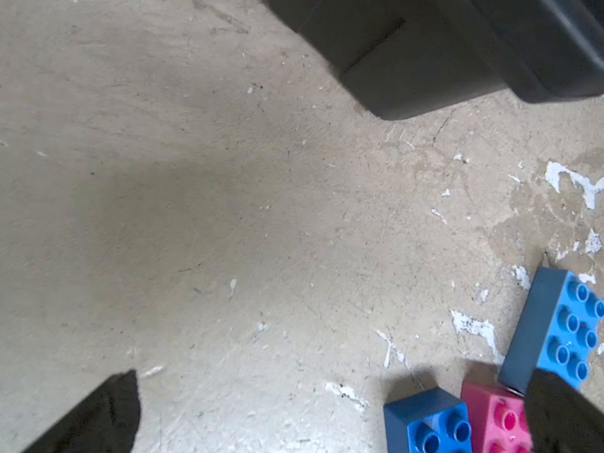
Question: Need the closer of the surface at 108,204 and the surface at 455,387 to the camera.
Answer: surface at 108,204

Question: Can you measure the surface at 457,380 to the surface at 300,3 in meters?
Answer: 0.180

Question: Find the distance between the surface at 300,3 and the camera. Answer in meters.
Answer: 0.154

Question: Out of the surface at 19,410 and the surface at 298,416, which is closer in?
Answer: surface at 19,410

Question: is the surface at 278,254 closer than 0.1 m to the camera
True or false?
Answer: false

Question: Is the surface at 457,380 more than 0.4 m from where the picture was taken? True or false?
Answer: false

